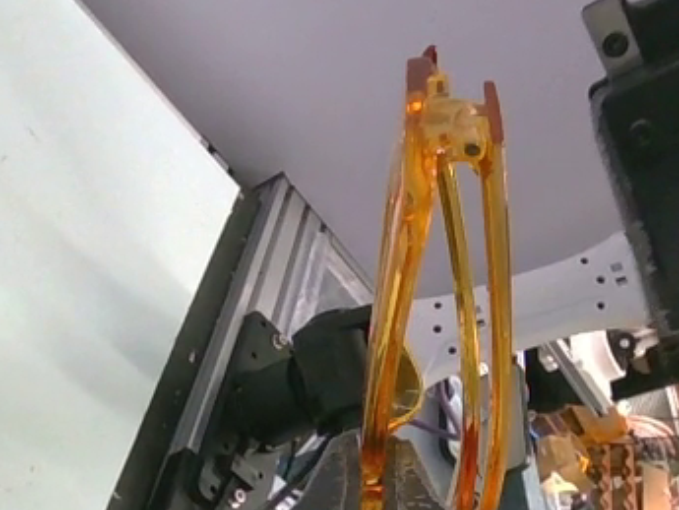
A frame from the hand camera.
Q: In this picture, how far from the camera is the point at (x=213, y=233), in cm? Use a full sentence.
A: The depth of the point at (x=213, y=233) is 71.1 centimeters.
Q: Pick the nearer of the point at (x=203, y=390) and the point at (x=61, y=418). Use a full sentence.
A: Weighing the point at (x=203, y=390) against the point at (x=61, y=418) for camera distance, the nearer is the point at (x=61, y=418).
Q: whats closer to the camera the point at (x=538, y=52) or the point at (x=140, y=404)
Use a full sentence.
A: For the point at (x=538, y=52) versus the point at (x=140, y=404), closer to the camera is the point at (x=140, y=404).
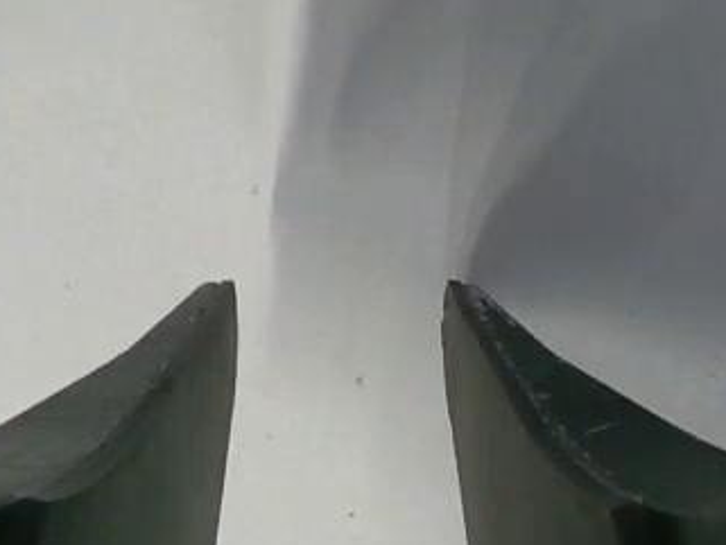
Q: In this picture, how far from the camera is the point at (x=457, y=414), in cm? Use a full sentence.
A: The depth of the point at (x=457, y=414) is 14.8 centimeters.
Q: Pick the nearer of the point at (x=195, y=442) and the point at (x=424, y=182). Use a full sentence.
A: Weighing the point at (x=195, y=442) against the point at (x=424, y=182) for camera distance, the nearer is the point at (x=195, y=442).
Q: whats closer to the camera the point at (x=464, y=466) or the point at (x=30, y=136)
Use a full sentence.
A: For the point at (x=464, y=466) versus the point at (x=30, y=136), closer to the camera is the point at (x=464, y=466).
